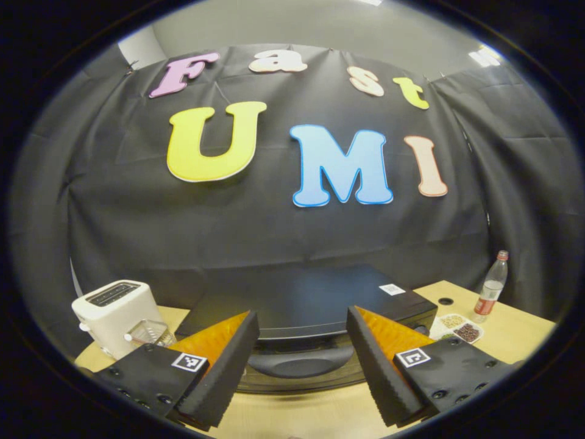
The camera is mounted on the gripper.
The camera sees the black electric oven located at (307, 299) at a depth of 11 inches.
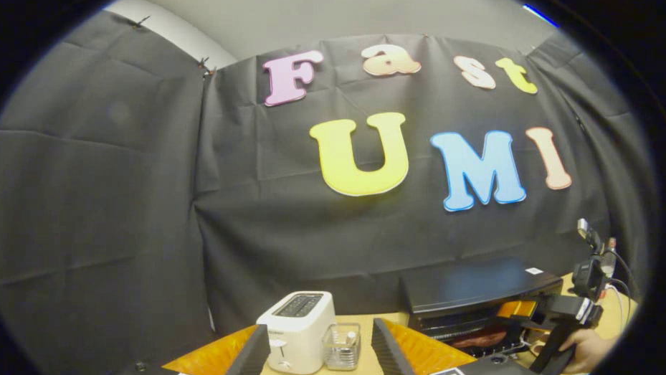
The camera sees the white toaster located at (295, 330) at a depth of 14 inches.
